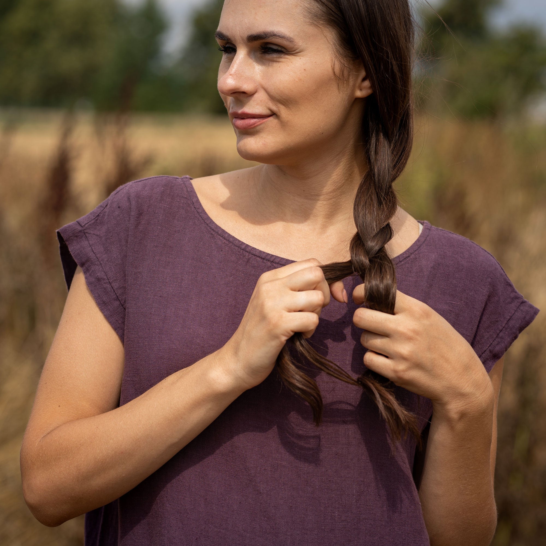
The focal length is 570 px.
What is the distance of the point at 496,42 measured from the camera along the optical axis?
1756 cm

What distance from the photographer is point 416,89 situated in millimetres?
1720

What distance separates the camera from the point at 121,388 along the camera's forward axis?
1478mm

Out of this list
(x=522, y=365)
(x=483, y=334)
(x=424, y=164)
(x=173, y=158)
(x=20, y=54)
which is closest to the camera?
(x=483, y=334)

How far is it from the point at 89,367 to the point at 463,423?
0.93 m

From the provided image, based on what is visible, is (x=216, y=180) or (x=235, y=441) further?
(x=216, y=180)

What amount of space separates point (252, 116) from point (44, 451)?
3.05 feet

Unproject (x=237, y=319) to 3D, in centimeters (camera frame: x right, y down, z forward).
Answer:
(-9, 12, 143)

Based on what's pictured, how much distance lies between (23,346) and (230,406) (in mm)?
2695

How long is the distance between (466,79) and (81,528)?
6.84 m

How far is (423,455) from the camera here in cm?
158

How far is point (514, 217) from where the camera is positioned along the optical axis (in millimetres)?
5383

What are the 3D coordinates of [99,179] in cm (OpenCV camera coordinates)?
(-122, -65, 403)

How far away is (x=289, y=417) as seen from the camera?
4.59ft

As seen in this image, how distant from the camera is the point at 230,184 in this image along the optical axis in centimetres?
167

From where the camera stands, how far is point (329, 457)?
4.61ft

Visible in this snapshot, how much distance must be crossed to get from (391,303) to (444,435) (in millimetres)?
411

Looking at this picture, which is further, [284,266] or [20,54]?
[20,54]

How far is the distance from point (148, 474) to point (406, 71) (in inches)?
47.7

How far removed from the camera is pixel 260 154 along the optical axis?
4.62 ft

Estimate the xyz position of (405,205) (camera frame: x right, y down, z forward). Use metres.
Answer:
(0.39, -0.20, 1.70)

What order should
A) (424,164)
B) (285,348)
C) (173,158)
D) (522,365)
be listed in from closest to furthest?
(285,348) → (522,365) → (424,164) → (173,158)

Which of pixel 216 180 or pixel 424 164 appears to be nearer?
pixel 216 180
